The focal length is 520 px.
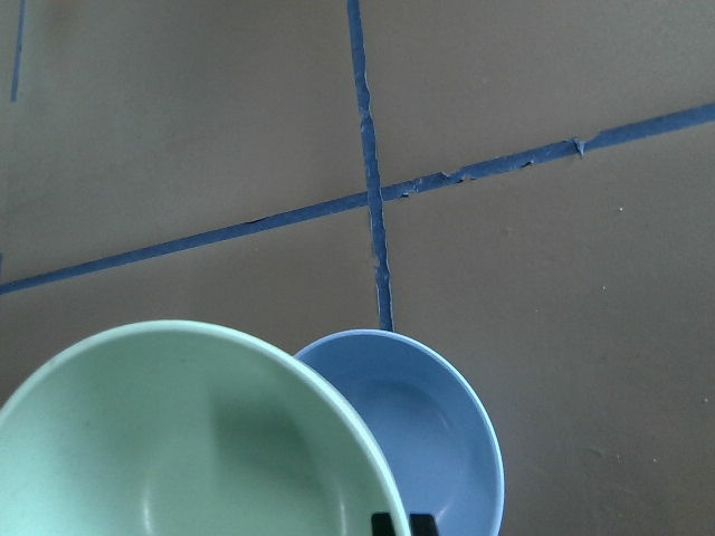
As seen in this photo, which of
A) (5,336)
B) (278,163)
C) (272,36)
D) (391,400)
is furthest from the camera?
(5,336)

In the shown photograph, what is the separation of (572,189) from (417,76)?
131 mm

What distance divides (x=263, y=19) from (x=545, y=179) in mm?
267

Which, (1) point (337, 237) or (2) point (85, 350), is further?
(1) point (337, 237)

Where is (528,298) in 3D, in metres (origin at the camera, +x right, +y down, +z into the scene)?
(0.097, 0.019, 0.296)

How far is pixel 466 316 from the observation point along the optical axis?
0.31 meters

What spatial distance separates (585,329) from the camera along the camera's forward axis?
0.28 metres

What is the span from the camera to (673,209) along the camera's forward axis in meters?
0.27

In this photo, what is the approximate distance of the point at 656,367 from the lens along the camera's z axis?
26.4cm

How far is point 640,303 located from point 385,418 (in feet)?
0.51

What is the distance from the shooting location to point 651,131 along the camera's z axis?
0.933 feet

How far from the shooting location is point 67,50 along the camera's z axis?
20.77 inches

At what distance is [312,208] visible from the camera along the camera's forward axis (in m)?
0.37

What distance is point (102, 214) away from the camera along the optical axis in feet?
1.50

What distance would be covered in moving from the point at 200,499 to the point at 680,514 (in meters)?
0.22

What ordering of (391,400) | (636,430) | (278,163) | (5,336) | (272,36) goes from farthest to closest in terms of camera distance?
(5,336), (272,36), (278,163), (391,400), (636,430)

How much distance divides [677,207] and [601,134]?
0.06 meters

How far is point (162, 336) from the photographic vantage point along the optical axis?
0.17 m

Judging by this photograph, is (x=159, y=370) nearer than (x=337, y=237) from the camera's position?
Yes

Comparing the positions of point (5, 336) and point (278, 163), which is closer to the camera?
point (278, 163)

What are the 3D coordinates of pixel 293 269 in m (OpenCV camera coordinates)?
(-0.046, 0.002, 0.365)

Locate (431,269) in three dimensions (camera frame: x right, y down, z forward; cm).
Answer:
(4.6, 0.2, 32.3)

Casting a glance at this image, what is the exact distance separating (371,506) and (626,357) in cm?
17.2
